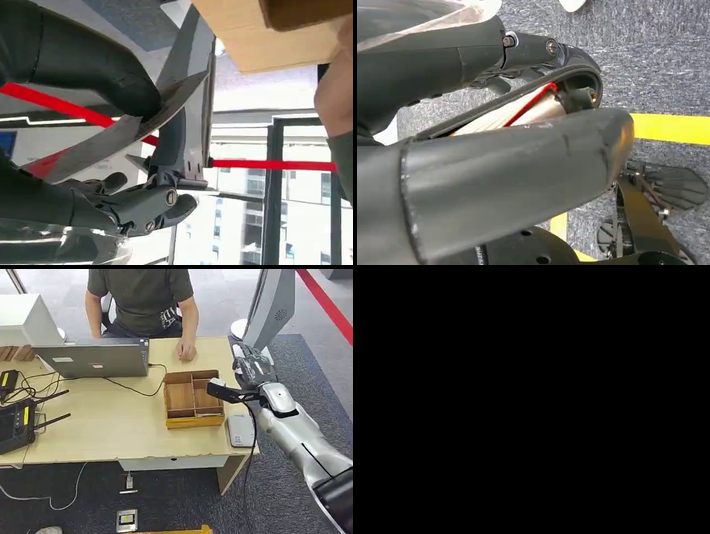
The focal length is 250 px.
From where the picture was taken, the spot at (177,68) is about 1.24 metres away.
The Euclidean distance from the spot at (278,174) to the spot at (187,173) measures 2.12 metres.
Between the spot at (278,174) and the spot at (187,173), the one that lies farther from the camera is the spot at (278,174).
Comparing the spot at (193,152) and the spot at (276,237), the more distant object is the spot at (276,237).
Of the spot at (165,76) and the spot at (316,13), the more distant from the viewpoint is the spot at (165,76).
